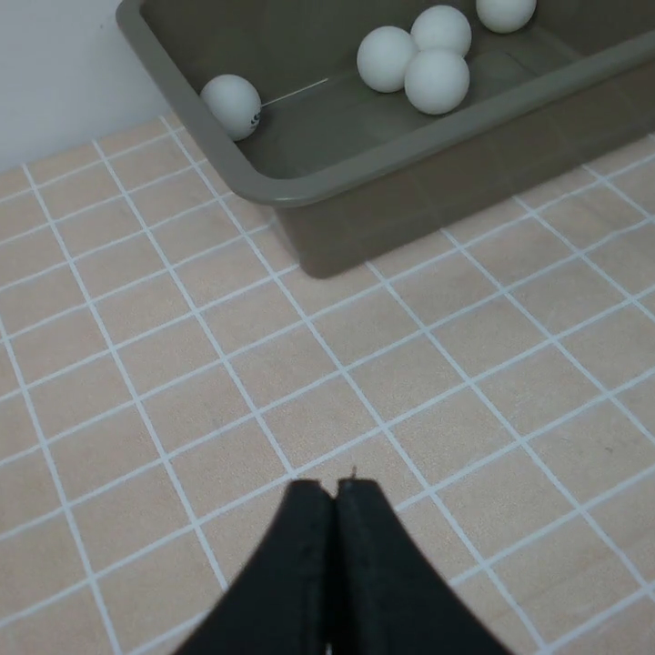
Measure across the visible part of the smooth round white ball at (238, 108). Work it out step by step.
Actual size: about 3.8 cm
Edges: (216, 77), (254, 129)
Size in the image = sqrt((254 - 216)^2 + (129 - 77)^2) = 64 px
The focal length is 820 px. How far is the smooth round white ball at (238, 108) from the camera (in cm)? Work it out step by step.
Distance from the camera = focal length * actual size / size in the image = 820 * 3.8 / 64 = 48.7 cm
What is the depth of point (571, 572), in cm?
32.3
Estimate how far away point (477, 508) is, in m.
0.344
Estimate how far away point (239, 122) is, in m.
0.508
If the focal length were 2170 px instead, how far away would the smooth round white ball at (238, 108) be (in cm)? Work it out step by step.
Distance from the camera = focal length * actual size / size in the image = 2170 * 3.8 / 64 = 128.8 cm
